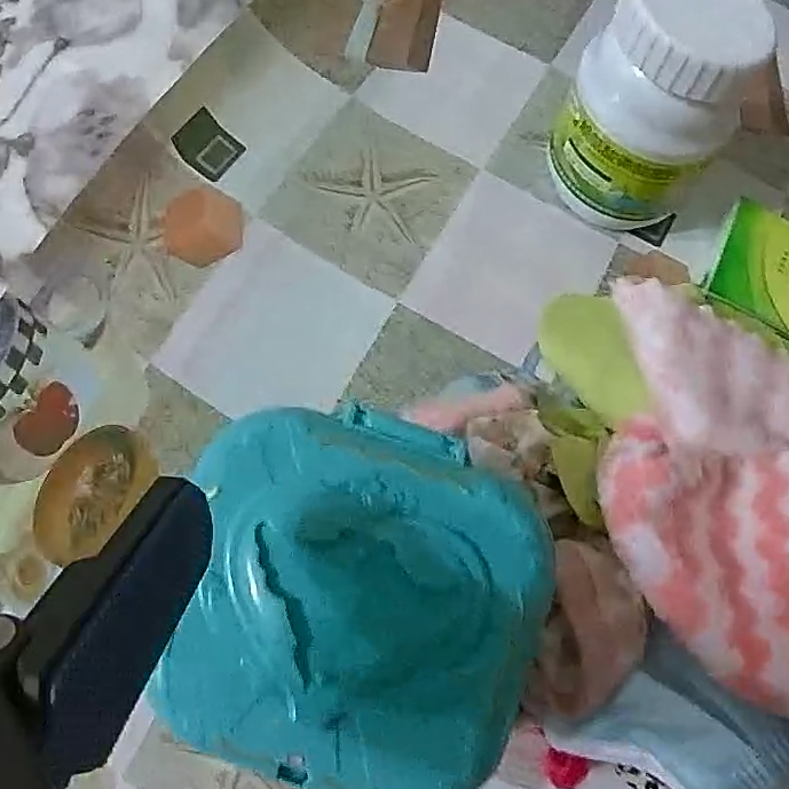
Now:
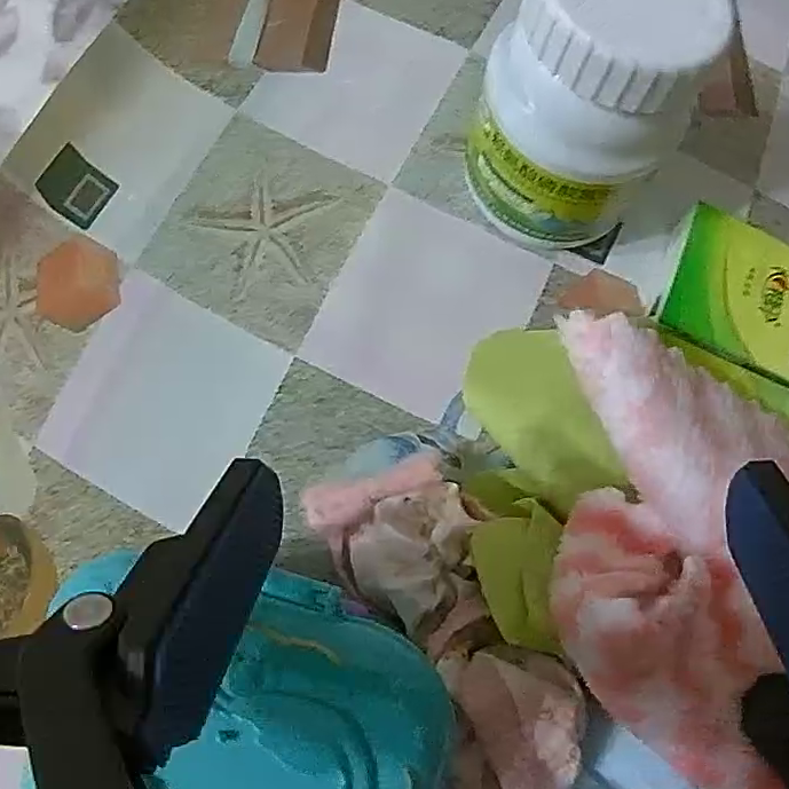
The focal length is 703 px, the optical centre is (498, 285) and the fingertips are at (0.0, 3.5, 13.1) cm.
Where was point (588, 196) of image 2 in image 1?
[656, 176]
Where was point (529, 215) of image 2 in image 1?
[605, 193]
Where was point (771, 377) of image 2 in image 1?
out of view
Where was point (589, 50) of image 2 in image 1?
[669, 49]
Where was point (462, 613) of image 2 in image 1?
[544, 508]
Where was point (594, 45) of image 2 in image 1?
[674, 45]
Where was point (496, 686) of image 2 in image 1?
[577, 563]
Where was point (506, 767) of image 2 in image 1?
[585, 634]
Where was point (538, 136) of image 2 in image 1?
[622, 121]
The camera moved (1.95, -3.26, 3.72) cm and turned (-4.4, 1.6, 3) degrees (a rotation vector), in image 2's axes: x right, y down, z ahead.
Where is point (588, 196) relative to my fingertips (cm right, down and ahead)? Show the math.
Same point in image 1: (656, 176)
Lens distortion: small
Without the rotation = (656, 176) rotated by (4.4, -1.6, -3) degrees = (630, 113)
Shift in y = 113 - 196 = -83 px
Pixels from centre = 113 - 285 = -172 px
Depth = (focal length × move down - pixels from centre × move ahead) / shift = (703 × (-3.26) - (-172) × 3.72) / (-83) = (-2291.78 - (-639.84)) / (-83) = -1651.94 / (-83) = 19.9 cm
Right of the camera = (x - centre x) × depth / focal length = (588 - 498) × 19.9 / 703 = 2.5 cm
Down from the camera = (y - centre y) × depth / focal length = (196 - 285) × 19.9 / 703 = -2.5 cm
Offset = (right, down, depth) - fingertips = (2.5, -2.5, 19.9) - (0.0, 3.5, 13.1) = (2.5, -6.0, 6.8) cm
Between the fingers? no
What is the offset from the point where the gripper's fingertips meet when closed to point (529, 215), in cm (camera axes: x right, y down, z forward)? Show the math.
Same point in image 1: (605, 193)
Lens distortion: small
Without the rotation = (605, 193) rotated by (4.4, -1.6, -3) degrees = (580, 133)
Shift in y = 133 - 215 = -82 px
Pixels from centre = 133 - 285 = -152 px
Depth = (focal length × move down - pixels from centre × move ahead) / shift = (703 × (-3.26) - (-152) × 3.72) / (-82) = (-2291.78 - (-565.44)) / (-82) = -1726.34 / (-82) = 21.1 cm
Right of the camera = (x - centre x) × depth / focal length = (529 - 498) × 21.1 / 703 = 0.9 cm
Down from the camera = (y - centre y) × depth / focal length = (215 - 285) × 21.1 / 703 = -2.1 cm
Offset = (right, down, depth) - fingertips = (0.9, -2.1, 21.1) - (0.0, 3.5, 13.1) = (0.9, -5.6, 8.0) cm
Between the fingers? no
